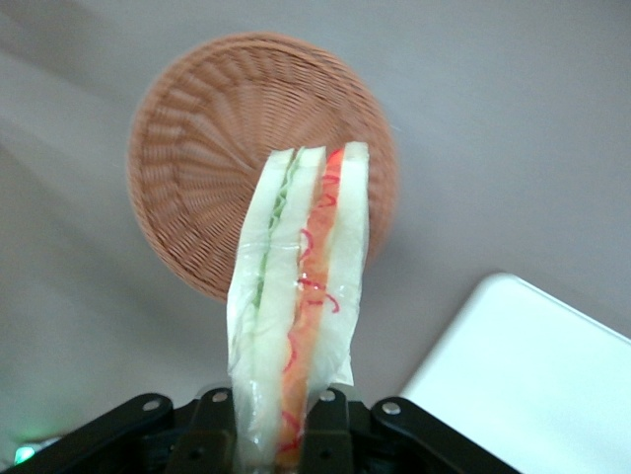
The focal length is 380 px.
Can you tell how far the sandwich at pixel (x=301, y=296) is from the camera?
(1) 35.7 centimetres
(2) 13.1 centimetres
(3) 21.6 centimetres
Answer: (2)
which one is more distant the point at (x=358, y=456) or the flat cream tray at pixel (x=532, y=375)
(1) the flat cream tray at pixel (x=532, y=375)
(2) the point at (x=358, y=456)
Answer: (1)
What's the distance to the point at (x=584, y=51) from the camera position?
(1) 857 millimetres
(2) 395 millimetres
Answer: (2)
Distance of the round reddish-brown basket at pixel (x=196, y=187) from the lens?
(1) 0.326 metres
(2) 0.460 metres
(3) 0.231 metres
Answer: (2)
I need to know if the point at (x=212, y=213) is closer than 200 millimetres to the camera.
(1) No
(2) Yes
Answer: (1)
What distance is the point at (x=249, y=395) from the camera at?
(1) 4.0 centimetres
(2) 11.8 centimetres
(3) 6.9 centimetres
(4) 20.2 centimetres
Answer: (2)
